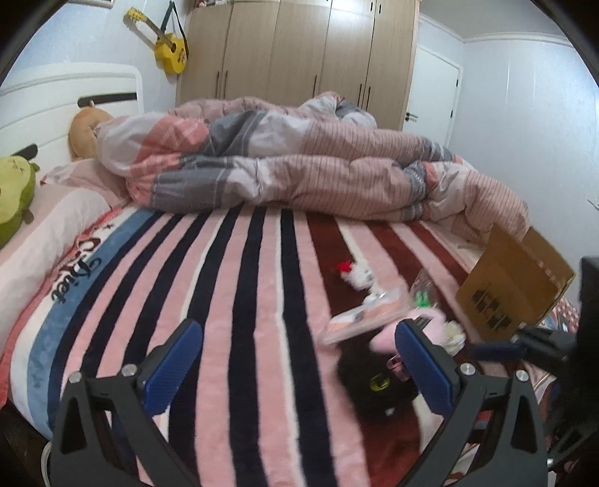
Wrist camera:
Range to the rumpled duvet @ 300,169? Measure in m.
0.518m

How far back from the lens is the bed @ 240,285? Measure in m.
0.351m

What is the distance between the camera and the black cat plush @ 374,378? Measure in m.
0.199m

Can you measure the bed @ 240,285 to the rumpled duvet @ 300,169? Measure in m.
0.314m

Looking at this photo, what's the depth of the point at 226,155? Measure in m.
0.578m

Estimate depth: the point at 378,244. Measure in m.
0.494m

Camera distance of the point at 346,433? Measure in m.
0.184m

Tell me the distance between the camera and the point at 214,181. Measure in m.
0.495m

